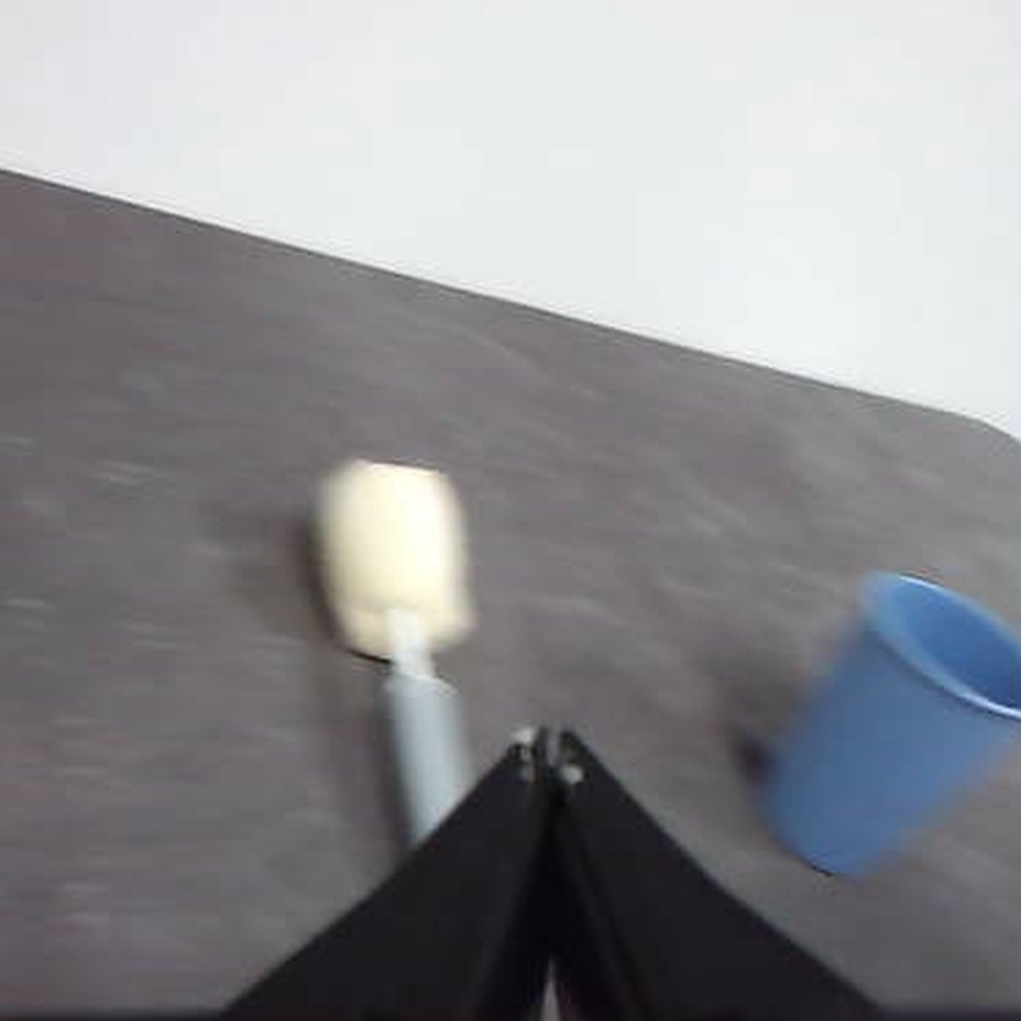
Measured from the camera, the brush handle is 16.8 inches away.
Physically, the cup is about 4.9 inches in length.
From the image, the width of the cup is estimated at 2.7 inches.
